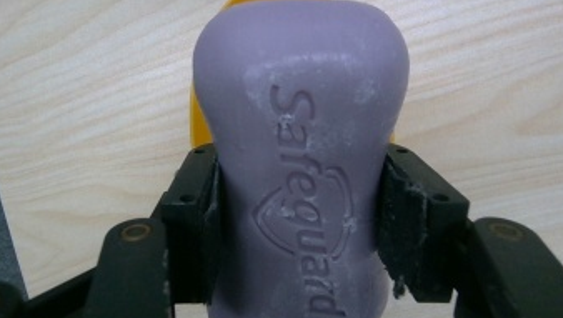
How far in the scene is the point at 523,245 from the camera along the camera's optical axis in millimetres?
66

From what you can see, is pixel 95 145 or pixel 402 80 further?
pixel 95 145

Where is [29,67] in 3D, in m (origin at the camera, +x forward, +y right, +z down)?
(0.195, -0.142, -0.051)

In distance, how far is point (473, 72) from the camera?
0.189 m

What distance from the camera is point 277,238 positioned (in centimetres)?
8.2

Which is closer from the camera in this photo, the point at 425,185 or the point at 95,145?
the point at 425,185

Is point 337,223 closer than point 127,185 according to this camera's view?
Yes

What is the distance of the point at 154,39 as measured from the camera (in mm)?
192

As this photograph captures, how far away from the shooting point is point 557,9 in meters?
0.185

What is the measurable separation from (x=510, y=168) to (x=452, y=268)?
14.7 centimetres

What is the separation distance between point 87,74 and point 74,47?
0.65 inches

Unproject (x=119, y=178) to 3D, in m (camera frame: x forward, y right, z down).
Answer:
(0.201, -0.092, 0.011)

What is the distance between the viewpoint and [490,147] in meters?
0.194

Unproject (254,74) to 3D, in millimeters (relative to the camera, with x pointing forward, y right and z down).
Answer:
(71, -6, -17)

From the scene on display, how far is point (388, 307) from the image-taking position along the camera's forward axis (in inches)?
8.03

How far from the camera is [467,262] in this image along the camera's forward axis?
7.1 cm

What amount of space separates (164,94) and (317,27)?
14.2cm

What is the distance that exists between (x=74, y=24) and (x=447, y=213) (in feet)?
0.681

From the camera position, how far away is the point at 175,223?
0.072 m

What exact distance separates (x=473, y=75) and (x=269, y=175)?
158mm

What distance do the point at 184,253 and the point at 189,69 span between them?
0.463 feet
